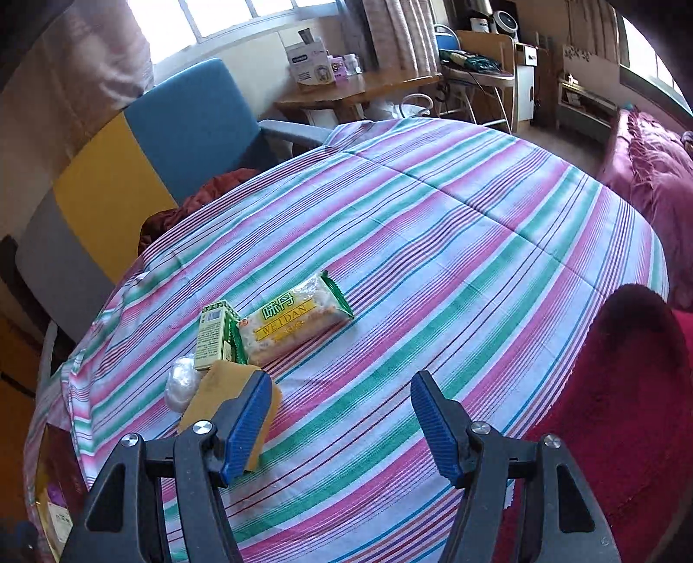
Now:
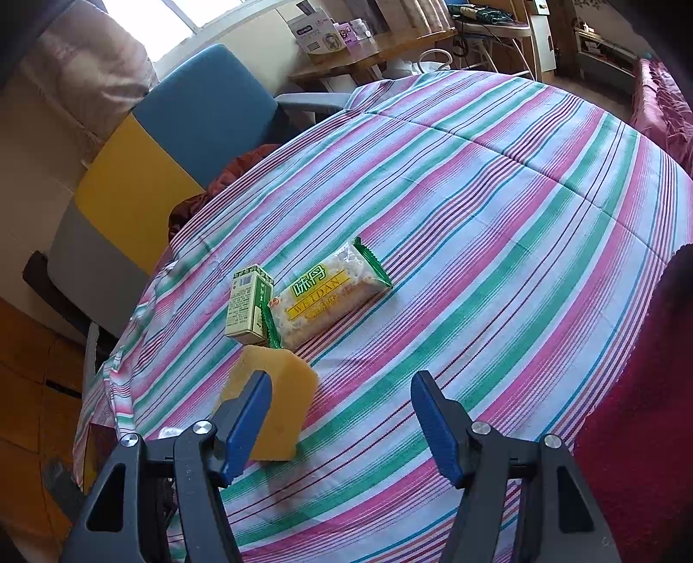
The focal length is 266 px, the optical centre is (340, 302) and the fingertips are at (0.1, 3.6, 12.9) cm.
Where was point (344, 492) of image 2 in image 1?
[304, 501]
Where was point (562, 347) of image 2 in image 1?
[505, 374]
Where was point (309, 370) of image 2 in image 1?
[275, 387]
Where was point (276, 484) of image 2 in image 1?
[239, 494]
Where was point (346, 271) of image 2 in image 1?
[313, 300]
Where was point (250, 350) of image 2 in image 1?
[221, 364]
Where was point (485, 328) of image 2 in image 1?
[435, 356]
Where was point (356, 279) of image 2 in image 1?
[321, 308]
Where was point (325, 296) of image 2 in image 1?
[292, 321]
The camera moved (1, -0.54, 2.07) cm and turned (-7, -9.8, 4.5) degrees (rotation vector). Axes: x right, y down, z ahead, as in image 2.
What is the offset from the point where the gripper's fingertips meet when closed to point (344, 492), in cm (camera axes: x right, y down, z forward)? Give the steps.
Match in image 1: (304, 501)
Lens distortion: too large to triangulate
Depth ≈ 14.7 cm
Right of the camera ≈ 0.2 cm
Down from the camera ≈ 12.9 cm
From the fingertips = (right, down, depth) − fingertips = (0.2, 12.9, 14.7) − (0.1, 3.6, 12.9) = (0.1, 9.3, 1.8) cm
If I closed now, would that point be between the fingertips? no
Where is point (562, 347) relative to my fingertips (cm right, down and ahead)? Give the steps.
Match in image 1: (505, 374)
Lens distortion: significant, but it mostly cancels in the depth
Without the rotation = (505, 374) rotated by (7, 9.8, -4.5) degrees = (576, 331)
Shift in y = 331 − 347 = -16 px
Pixels from centre = 331 − 302 = 29 px
Depth = (focal length × move down − pixels from centre × move ahead) / shift = (266 × (-0.54) − 29 × 2.07) / (-16) = (-143.64 − 60.03) / (-16) = -203.67 / (-16) = 12.7 cm
Right of the camera ≈ 14.5 cm
Down from the camera ≈ 3.0 cm
From the fingertips = (right, down, depth) − fingertips = (14.5, 3.0, 12.7) − (0.1, 3.6, 12.9) = (14.4, -0.6, -0.2) cm
If I closed now, would that point be between the fingertips? no
